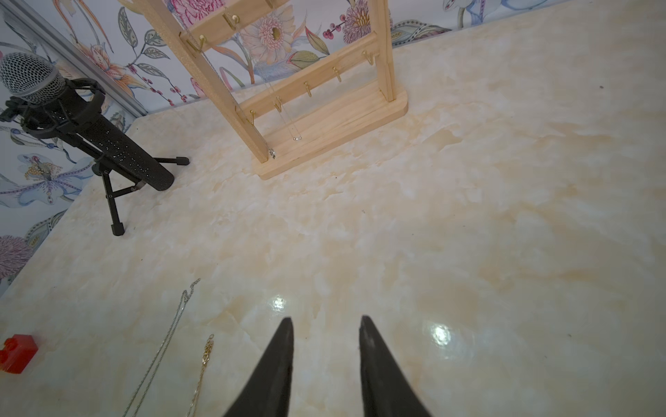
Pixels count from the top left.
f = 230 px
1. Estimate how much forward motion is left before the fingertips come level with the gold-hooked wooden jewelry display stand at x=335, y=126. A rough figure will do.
roughly 292 mm
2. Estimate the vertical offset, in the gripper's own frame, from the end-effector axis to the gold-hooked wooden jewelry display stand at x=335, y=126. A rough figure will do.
up 25 mm
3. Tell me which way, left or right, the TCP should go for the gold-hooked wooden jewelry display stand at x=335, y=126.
right
